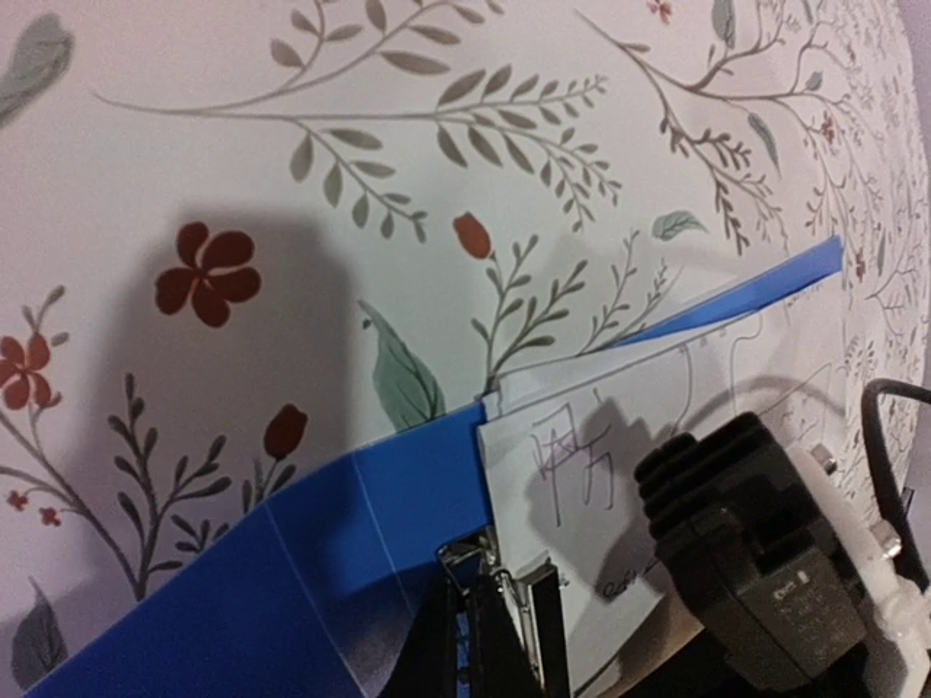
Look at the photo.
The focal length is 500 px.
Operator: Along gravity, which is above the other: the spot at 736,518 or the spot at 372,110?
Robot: the spot at 736,518
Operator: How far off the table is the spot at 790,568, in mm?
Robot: 62 mm
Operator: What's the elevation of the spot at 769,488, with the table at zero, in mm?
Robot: 54 mm
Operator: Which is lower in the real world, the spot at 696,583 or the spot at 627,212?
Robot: the spot at 627,212
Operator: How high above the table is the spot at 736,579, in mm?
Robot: 57 mm
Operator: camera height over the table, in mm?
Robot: 82 mm
